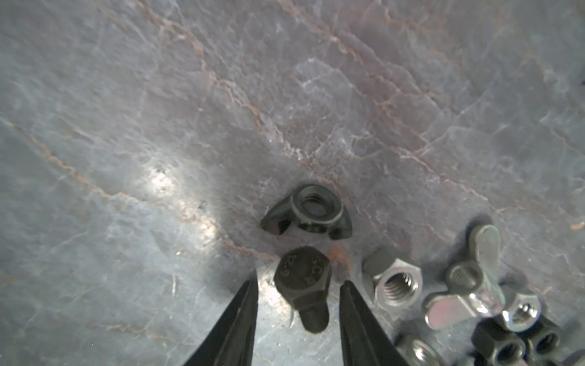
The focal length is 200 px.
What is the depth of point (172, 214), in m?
0.08
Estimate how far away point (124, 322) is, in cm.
9.2
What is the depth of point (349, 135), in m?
0.09
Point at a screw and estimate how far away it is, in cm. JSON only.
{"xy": [304, 290], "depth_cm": 7.9}
